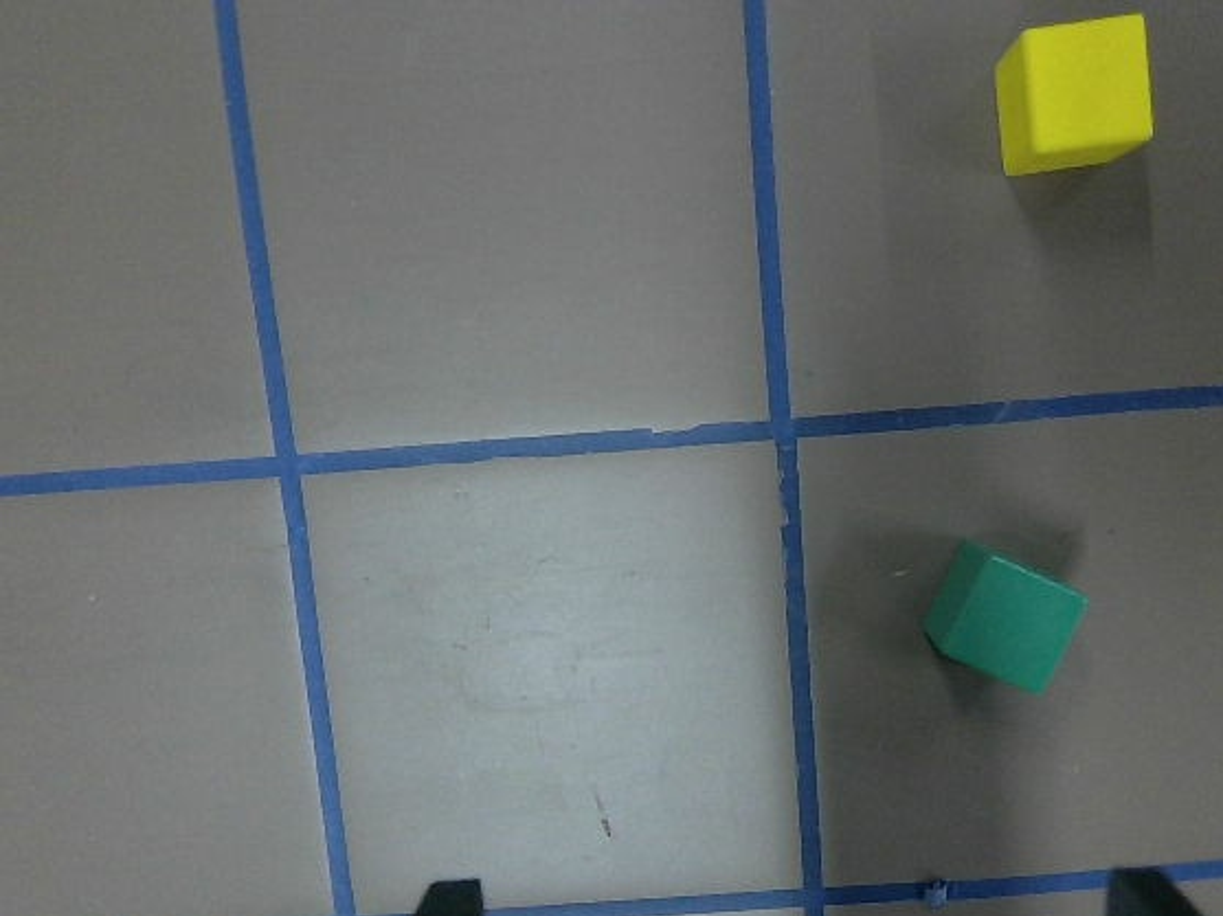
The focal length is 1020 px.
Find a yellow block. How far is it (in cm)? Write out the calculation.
Location: (1076, 77)
Edge pixels: (997, 105), (1149, 84)
Size in the image = √((1149 − 997)² + (105 − 84)²) = 153 px
True size ≈ 6.3 cm
Depth = focal length × true size / size in the image = 1020 × 6.3 / 153 = 42.0 cm
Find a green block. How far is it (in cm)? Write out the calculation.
Location: (1002, 616)
Edge pixels: (942, 589), (1065, 649)
Size in the image = √((1065 − 942)² + (649 − 589)²) = 137 px
True size ≈ 5.9 cm
Depth = focal length × true size / size in the image = 1020 × 5.9 / 137 = 43.9 cm
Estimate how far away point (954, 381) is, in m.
0.483
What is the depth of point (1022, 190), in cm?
47.0
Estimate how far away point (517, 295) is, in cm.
48.0
